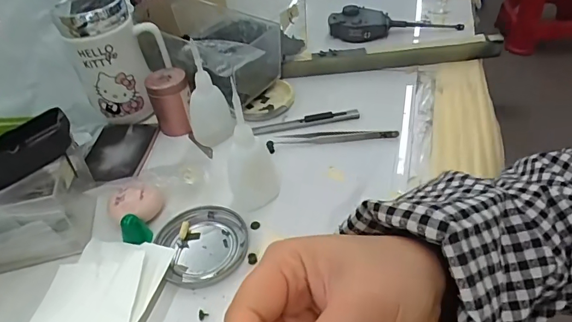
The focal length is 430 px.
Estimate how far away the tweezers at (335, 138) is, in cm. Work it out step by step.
Opposite edges: (272, 141), (399, 134)
True size parallel to the image plane ≈ 13.5 cm
Size in pixels = √((399 − 272)² + (141 − 134)²) = 127 px
Distance = focal length × true size ÷ size in pixels = 430 × 13.5 ÷ 127 = 45.7 cm
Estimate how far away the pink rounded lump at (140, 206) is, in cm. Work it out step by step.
Opposite edges: (108, 205), (165, 202)
True size parallel to the image plane ≈ 5.2 cm
Size in pixels = √((165 − 108)² + (205 − 202)²) = 57 px
Distance = focal length × true size ÷ size in pixels = 430 × 5.2 ÷ 57 = 39.2 cm
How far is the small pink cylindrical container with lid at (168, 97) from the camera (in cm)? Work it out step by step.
Opposite edges: (162, 68), (180, 136)
True size parallel to the image plane ≈ 7.9 cm
Size in pixels = √((180 − 162)² + (136 − 68)²) = 70 px
Distance = focal length × true size ÷ size in pixels = 430 × 7.9 ÷ 70 = 48.5 cm
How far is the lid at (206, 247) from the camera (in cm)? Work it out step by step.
Opposite edges: (153, 242), (248, 242)
True size parallel to the image plane ≈ 8.1 cm
Size in pixels = 248 − 153 = 95 px
Distance = focal length × true size ÷ size in pixels = 430 × 8.1 ÷ 95 = 36.7 cm
